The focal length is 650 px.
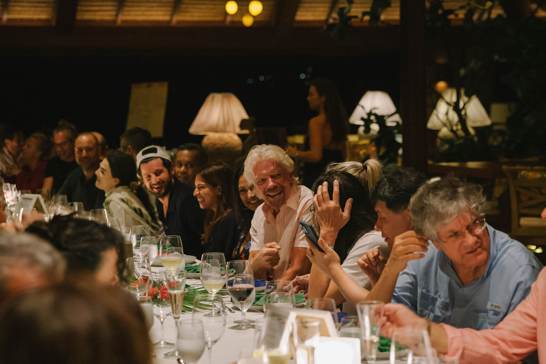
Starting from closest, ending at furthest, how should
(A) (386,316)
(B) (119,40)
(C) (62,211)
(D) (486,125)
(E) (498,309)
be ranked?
(A) (386,316)
(E) (498,309)
(C) (62,211)
(D) (486,125)
(B) (119,40)

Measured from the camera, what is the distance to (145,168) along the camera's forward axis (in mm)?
4560

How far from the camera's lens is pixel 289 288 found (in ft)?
6.69

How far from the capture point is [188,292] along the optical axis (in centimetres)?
278

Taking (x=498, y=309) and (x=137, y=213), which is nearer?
(x=498, y=309)

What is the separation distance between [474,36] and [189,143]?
5.21 meters

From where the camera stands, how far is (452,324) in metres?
2.36

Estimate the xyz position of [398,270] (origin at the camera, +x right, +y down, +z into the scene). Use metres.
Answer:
(0.43, 0.31, 2.28)

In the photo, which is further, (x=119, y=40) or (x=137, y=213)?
(x=119, y=40)

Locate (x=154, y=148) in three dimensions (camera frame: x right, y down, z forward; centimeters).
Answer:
(-84, -24, 465)

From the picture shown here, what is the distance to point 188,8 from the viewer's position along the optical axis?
33.1ft

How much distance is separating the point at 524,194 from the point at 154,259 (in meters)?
3.73

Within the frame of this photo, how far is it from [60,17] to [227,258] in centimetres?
680

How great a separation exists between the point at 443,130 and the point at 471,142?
1.33 meters

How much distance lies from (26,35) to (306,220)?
7602 mm

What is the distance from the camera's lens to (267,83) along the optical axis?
537 inches

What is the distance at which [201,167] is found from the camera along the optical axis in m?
4.39

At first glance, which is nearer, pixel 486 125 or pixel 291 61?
pixel 486 125

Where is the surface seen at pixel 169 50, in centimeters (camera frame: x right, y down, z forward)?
(-166, -210, 1034)

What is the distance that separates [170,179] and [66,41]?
595cm

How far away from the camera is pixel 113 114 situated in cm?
1254

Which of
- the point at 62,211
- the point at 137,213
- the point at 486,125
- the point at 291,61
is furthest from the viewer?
the point at 291,61

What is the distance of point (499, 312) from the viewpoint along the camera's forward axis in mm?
2226
